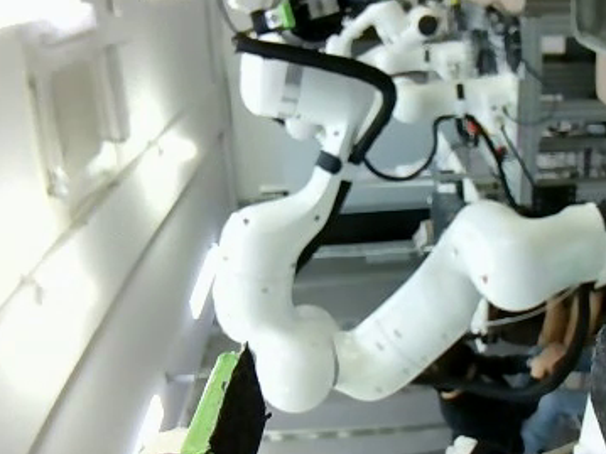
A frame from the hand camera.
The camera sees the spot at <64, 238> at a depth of 261 centimeters.
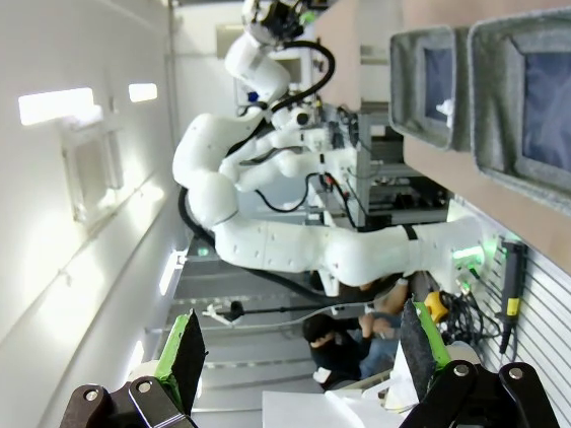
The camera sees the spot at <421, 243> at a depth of 82 centimeters.
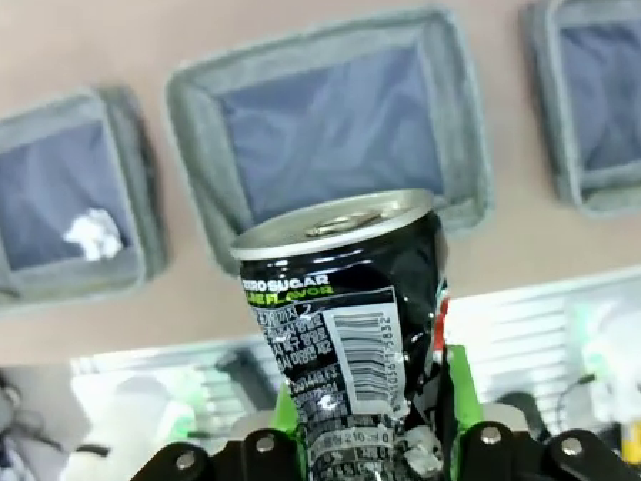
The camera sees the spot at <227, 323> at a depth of 62 centimeters.
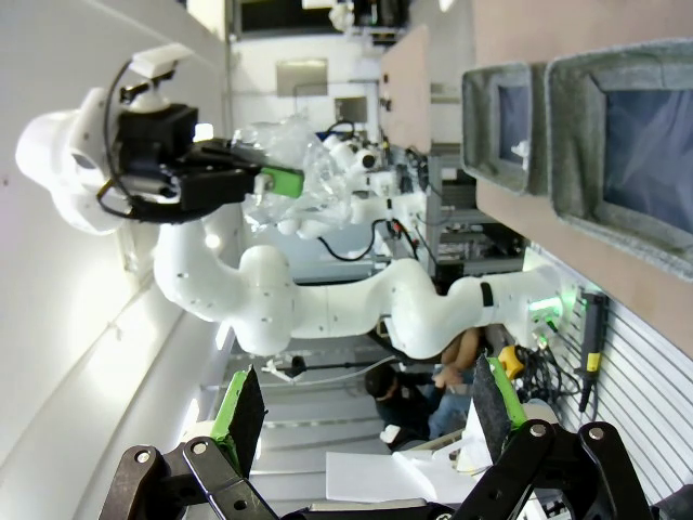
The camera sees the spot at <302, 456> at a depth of 376 centimeters.
